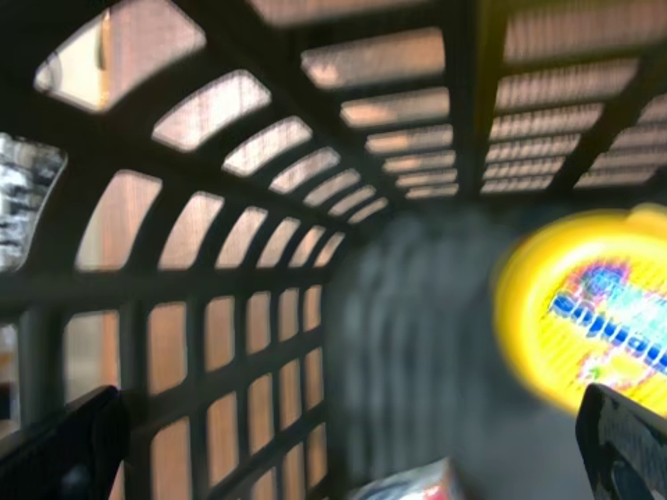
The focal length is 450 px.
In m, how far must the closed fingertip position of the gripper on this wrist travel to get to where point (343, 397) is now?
0.133

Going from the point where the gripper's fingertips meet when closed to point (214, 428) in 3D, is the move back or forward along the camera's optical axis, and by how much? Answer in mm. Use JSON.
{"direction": "forward", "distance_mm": 43}

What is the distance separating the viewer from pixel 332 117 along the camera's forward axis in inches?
4.11

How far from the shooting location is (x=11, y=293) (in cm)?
8.2

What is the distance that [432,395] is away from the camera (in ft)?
0.702

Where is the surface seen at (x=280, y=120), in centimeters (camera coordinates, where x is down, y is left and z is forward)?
(-3.0, 1.2, 10.3)

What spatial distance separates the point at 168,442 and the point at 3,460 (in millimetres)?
58

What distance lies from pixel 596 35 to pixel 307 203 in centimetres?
9.9

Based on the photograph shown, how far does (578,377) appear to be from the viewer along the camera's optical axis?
0.111 m

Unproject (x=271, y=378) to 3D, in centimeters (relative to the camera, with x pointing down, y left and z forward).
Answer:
(4.8, 2.3, 17.0)

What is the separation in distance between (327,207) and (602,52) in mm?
104

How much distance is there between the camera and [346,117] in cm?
10.5

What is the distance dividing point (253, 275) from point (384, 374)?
0.326 ft

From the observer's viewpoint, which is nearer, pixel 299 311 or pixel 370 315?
pixel 299 311

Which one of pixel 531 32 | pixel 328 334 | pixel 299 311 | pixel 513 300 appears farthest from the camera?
pixel 328 334

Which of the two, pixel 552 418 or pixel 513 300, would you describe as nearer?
pixel 513 300

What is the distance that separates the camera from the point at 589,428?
0.089 meters

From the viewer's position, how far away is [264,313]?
165mm

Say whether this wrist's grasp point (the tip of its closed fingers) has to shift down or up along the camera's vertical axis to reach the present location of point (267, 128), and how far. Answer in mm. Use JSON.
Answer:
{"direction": "up", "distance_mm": 62}

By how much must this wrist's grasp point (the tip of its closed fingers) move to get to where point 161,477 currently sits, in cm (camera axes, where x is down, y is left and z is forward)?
(2.5, 4.8, 2.2)

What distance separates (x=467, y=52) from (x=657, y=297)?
7.6 cm

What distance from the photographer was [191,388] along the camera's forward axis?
129mm

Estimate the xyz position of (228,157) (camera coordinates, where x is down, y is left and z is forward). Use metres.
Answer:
(-0.022, 0.025, 0.110)

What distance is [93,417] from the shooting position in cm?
8.6

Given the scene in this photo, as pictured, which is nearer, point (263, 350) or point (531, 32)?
point (531, 32)

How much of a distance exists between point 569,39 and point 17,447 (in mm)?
110

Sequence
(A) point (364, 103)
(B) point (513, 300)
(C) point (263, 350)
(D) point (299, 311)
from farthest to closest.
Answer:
1. (D) point (299, 311)
2. (C) point (263, 350)
3. (B) point (513, 300)
4. (A) point (364, 103)
